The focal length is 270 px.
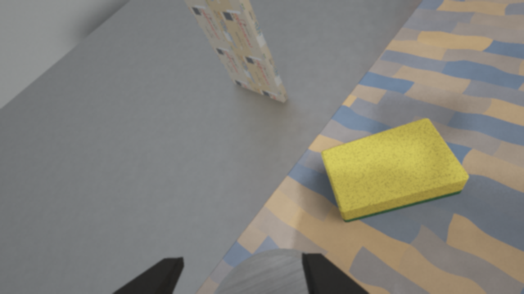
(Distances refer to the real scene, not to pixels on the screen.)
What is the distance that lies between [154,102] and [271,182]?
131.4 cm

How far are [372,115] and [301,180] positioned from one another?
9.7 cm

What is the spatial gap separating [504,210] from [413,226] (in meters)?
0.060

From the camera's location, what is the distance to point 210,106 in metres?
1.877

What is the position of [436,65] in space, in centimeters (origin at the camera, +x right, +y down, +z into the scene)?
(17.8, -8.3, 27.6)

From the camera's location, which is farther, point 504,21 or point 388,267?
point 504,21

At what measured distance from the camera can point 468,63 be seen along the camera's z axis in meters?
0.264

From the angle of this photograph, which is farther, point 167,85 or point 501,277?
point 167,85

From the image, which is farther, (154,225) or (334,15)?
(334,15)

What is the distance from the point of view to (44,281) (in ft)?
5.068

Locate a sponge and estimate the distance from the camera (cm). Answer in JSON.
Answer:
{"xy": [393, 170], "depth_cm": 20.4}

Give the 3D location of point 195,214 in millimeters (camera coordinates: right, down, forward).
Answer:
(-353, 361, 1425)

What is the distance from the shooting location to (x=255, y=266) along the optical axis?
0.391 feet

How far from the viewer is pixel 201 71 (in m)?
2.167

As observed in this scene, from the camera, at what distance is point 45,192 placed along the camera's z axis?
2.013 metres

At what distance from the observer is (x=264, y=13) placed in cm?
230.1

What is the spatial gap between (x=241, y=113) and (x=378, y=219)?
155.2cm

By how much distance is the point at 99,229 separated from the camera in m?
1.616
